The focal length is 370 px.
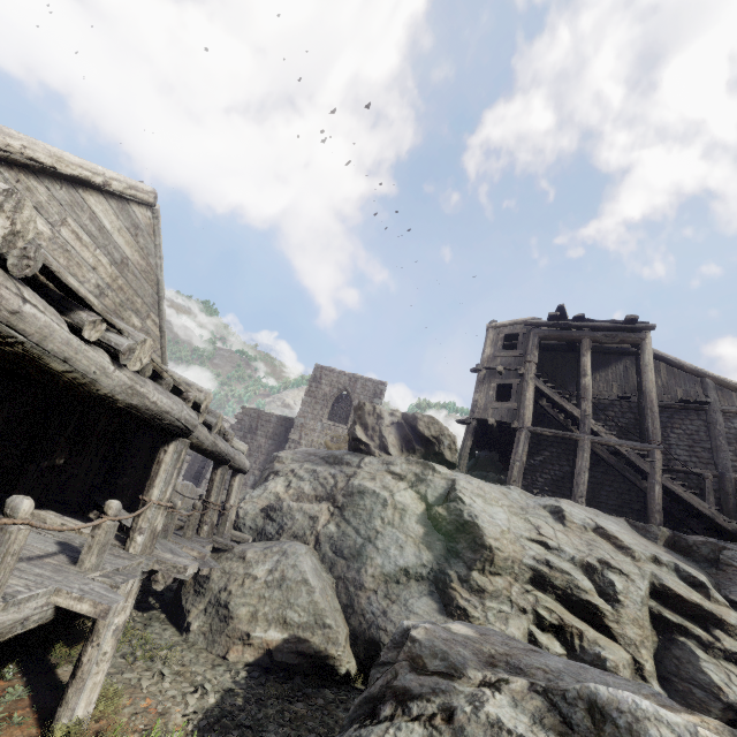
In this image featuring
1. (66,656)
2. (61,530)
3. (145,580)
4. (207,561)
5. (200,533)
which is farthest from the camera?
(145,580)

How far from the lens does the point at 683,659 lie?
26.5ft

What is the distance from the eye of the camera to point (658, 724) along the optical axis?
2477 mm

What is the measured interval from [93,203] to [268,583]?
27.6 ft

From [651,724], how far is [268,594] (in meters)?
7.68

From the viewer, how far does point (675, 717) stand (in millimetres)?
2494

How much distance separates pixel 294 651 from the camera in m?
7.73

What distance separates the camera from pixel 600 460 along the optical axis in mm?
16391

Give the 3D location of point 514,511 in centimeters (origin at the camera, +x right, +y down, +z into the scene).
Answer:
(421, 414, 1064)

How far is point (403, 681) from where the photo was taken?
12.2ft

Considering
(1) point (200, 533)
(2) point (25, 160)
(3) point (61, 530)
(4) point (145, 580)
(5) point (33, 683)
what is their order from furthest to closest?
(4) point (145, 580) → (1) point (200, 533) → (5) point (33, 683) → (2) point (25, 160) → (3) point (61, 530)

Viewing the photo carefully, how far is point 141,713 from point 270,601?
299 cm

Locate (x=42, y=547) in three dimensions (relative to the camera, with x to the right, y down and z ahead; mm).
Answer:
(-3994, 2191, 4508)

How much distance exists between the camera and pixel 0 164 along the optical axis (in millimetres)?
4684

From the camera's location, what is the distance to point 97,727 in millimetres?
5066

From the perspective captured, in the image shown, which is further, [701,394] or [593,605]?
[701,394]

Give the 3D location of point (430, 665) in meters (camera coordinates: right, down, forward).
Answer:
(0.64, 3.09, 3.85)

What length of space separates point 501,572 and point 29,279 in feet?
33.3

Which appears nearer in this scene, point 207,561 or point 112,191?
point 112,191

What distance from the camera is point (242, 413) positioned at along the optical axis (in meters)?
29.5

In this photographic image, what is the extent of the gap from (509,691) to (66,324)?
5107mm

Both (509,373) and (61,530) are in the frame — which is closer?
(61,530)

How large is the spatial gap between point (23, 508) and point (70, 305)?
6.16ft
